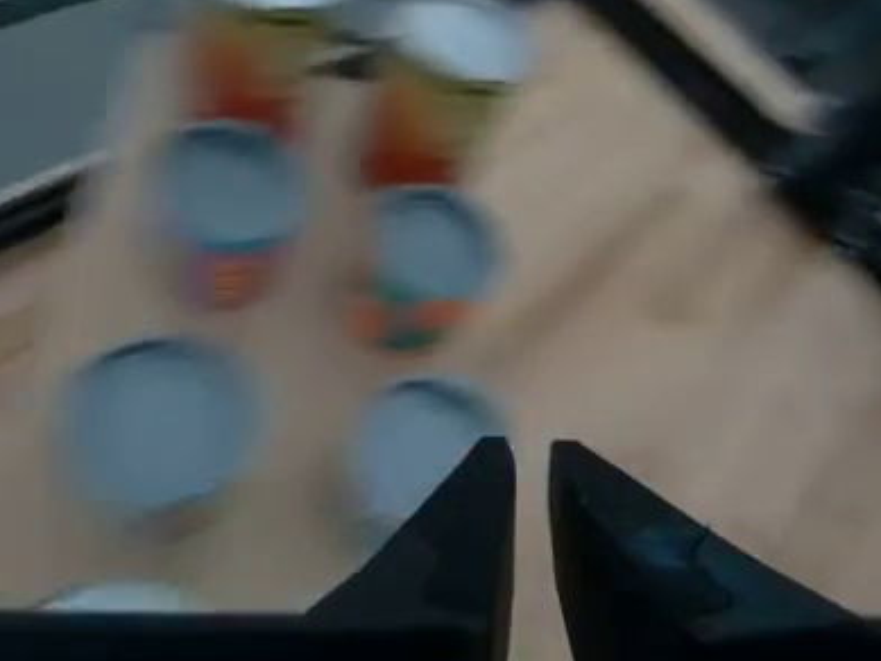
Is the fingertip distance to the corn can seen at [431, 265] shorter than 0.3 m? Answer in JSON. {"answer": true}
